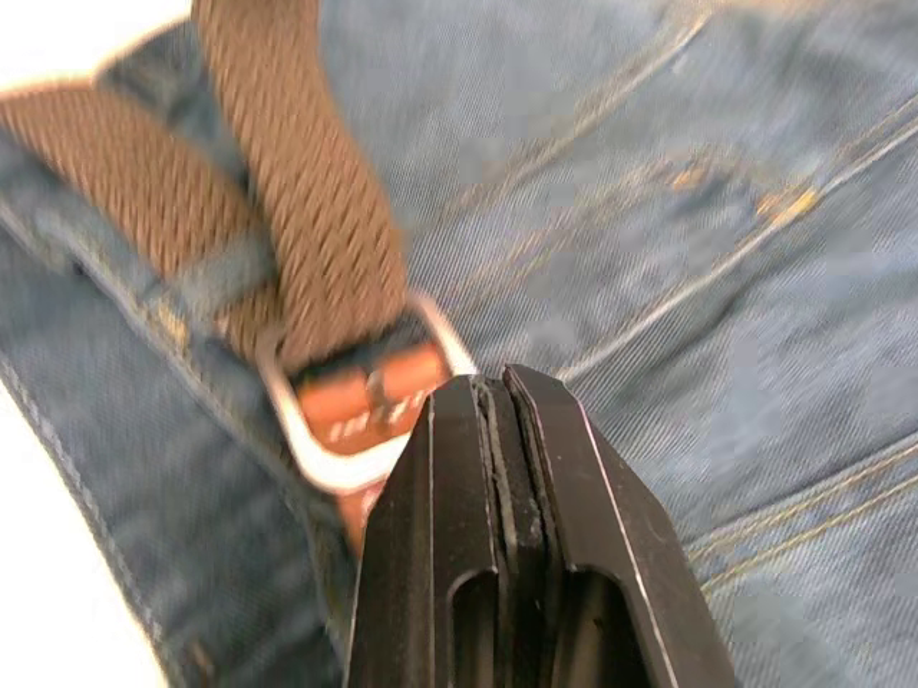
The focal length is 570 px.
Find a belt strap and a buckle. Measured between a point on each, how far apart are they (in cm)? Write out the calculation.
Belt strap: pixel (339, 290), depth ≈ 11.4 cm
Buckle: pixel (349, 423), depth ≈ 11.0 cm
Difference across the image ≈ 2.6 cm
Depth difference = 11.4 - 11.0 = 0.4 cm
Distance = √(difference across the image² + depth difference²) = √(2.6² + 0.4²) = 2.6 cm
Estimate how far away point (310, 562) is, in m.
0.112
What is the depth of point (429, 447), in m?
0.068
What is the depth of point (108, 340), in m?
0.136
